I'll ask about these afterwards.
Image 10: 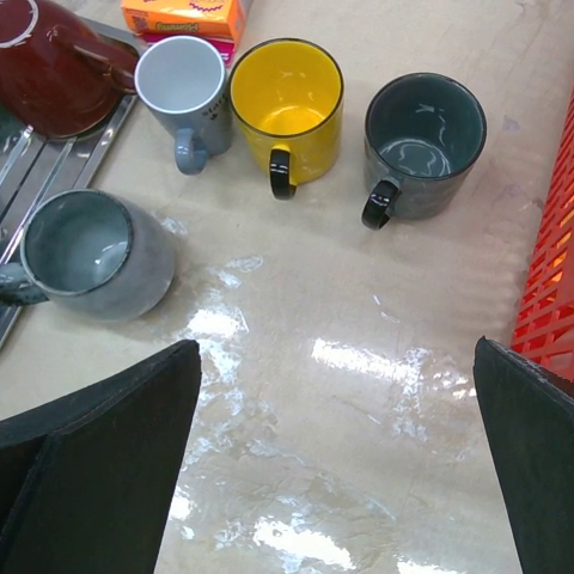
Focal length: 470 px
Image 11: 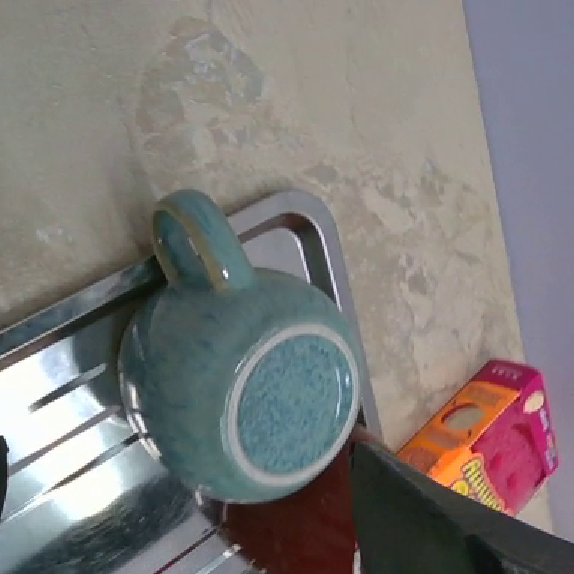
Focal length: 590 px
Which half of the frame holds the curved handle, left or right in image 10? right
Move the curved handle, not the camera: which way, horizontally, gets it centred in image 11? right
